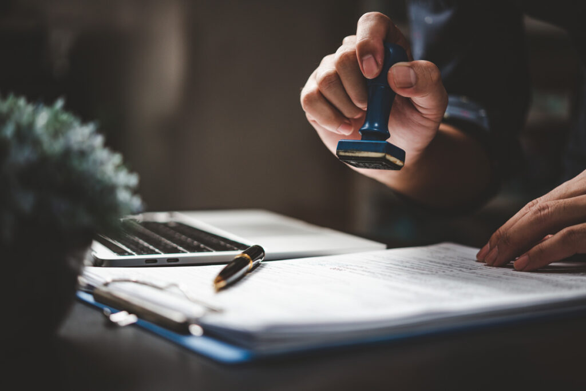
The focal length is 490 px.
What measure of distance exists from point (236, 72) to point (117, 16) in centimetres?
53

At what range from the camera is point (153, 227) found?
657mm

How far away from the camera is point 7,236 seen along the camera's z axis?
0.76ft

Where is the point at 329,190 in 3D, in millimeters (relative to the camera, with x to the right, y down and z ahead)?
(166, -22, 2244)

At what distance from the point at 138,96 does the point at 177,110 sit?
0.58ft

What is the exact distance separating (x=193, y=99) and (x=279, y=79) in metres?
0.38

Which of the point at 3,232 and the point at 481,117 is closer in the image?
the point at 3,232

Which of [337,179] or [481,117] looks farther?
[337,179]

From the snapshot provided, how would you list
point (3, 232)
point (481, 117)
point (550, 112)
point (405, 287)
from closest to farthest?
1. point (3, 232)
2. point (405, 287)
3. point (481, 117)
4. point (550, 112)

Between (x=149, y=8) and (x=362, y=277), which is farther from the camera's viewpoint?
(x=149, y=8)

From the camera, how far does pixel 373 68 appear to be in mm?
500

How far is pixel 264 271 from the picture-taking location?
44 centimetres

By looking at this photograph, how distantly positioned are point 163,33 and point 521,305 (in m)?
1.99

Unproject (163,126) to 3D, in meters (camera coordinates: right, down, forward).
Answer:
(-0.55, -0.29, 2.07)

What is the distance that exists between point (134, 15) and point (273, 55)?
0.59 m

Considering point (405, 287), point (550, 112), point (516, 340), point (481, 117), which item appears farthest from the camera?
point (550, 112)

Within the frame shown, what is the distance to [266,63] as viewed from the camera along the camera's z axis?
6.86 ft

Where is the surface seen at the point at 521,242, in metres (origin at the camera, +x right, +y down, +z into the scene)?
(0.22, 0.05, 0.48)

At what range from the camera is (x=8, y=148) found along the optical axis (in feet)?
0.79

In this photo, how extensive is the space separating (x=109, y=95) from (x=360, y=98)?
1.69 metres

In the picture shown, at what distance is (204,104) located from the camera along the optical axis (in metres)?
2.07

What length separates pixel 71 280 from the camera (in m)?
0.28

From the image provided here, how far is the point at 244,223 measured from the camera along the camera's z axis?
786mm
